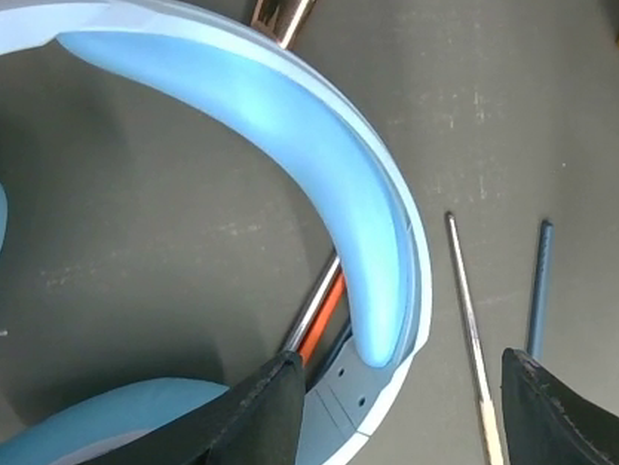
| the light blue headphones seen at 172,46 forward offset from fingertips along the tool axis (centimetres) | 5.5 |
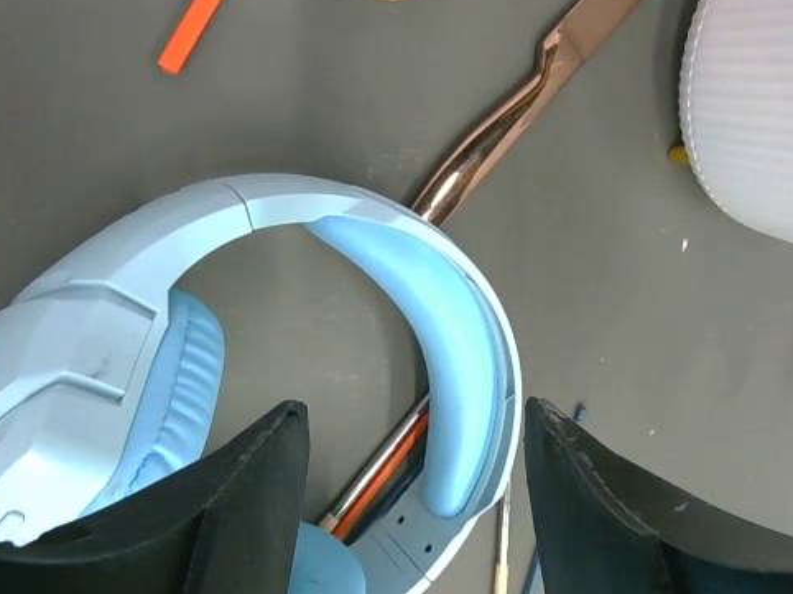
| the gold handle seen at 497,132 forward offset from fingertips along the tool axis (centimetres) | 14.3 |
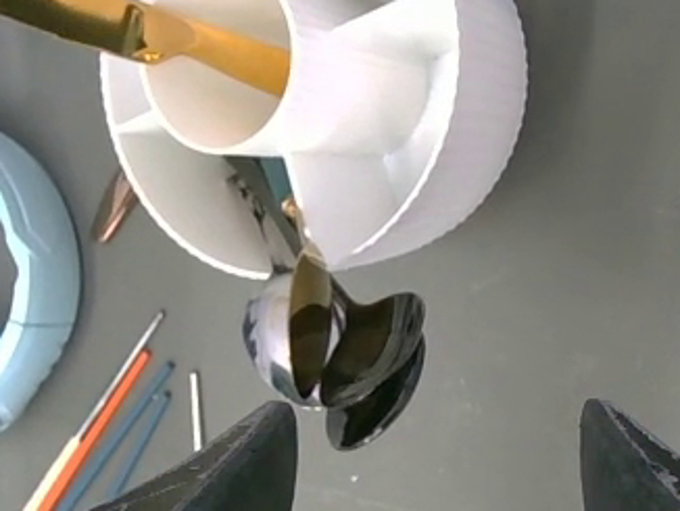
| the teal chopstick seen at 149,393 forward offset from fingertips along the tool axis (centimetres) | 17.3 |
